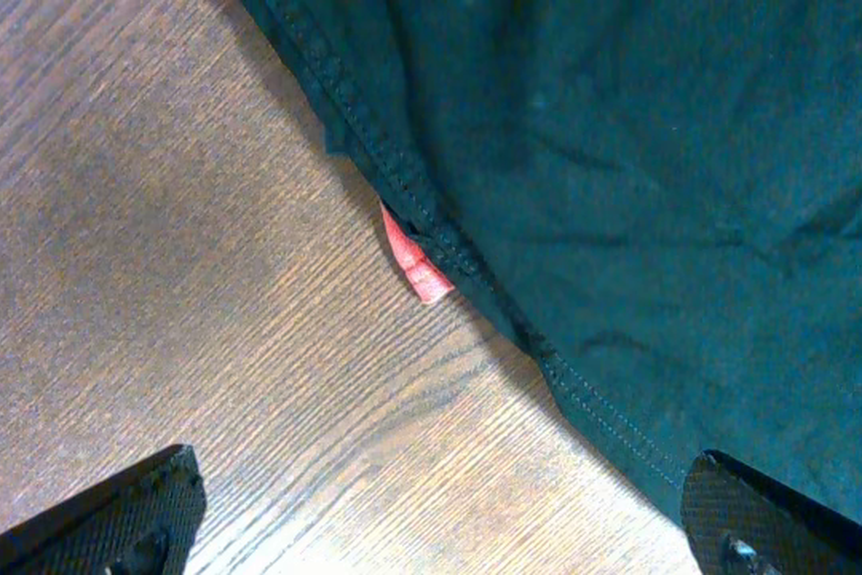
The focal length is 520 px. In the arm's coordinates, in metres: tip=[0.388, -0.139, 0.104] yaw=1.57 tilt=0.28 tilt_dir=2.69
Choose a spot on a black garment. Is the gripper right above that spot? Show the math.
Black garment: at (703, 192)
Going straight down, the gripper lands at: (408, 323)
Gap right in the image ~ 0.118 m
Gap up in the image ~ 0.052 m
Image right, in the arm's axes = (cos(yaw), sin(yaw)) = (cos(1.57), sin(1.57)) = (0.001, 1.000)
Image up, in the arm's axes = (-sin(yaw), cos(yaw)) = (-1.000, 0.001)
Move = gap right * image right + gap up * image up = 0.118 * (0.001, 1.000) + 0.052 * (-1.000, 0.001) = (-0.052, 0.118) m
Target = tip + move = (0.388, -0.139) + (-0.052, 0.118) = (0.336, -0.021) m
Distance to move = sqrt((-0.052)**2 + 0.118**2) = 0.129 m
Lined up (within 0.02 m)? 0.129 >= 0.02, so no
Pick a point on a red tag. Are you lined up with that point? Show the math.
Red tag: at (417, 264)
Going straight down, the gripper lands at: (408, 323)
Gap right in the image ~ 0.002 m
Gap up in the image ~ 0.025 m
Image right, in the arm's axes = (cos(yaw), sin(yaw)) = (cos(1.57), sin(1.57)) = (0.001, 1.000)
Image up, in the arm's axes = (-sin(yaw), cos(yaw)) = (-1.000, 0.001)
Move = gap right * image right + gap up * image up = 0.002 * (0.001, 1.000) + 0.025 * (-1.000, 0.001) = (-0.025, 0.002) m
Target = tip + move = (0.388, -0.139) + (-0.025, 0.002) = (0.363, -0.137) m
Distance to move = sqrt((-0.025)**2 + 0.002**2) = 0.025 m
Lined up (within 0.02 m)? 0.025 >= 0.02, so no
